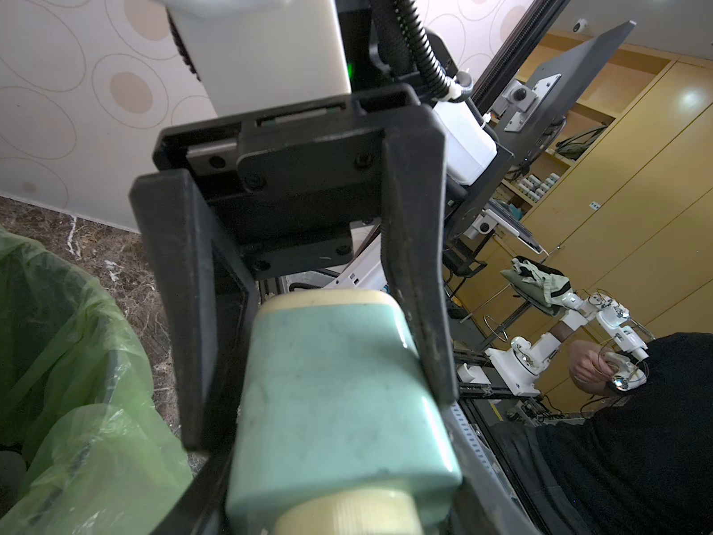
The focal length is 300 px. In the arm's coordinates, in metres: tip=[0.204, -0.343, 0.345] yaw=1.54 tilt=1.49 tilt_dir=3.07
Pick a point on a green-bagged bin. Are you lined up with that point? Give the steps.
Green-bagged bin: at (35, 377)
Where the gripper would land if lowered straight down: (343, 436)
Gap right in the picture ≈ -0.142 m
Gap up in the picture ≈ 0.079 m
Picture right, in the arm's axes = (cos(yaw), sin(yaw)) = (cos(1.54), sin(1.54)) = (0.031, 1.000)
Picture up, in the arm's axes = (-sin(yaw), cos(yaw)) = (-1.000, 0.031)
Move = gap right × picture right + gap up × picture up = -0.142 × (0.031, 1.000) + 0.079 × (-1.000, 0.031) = (-0.083, -0.140) m
Goal = tip + move = (0.204, -0.343) + (-0.083, -0.140) = (0.121, -0.483) m
Length of the move = √((-0.083)² + (-0.140)²) = 0.163 m
Lined up (within 0.02 m)? 0.163 ≥ 0.02, so no
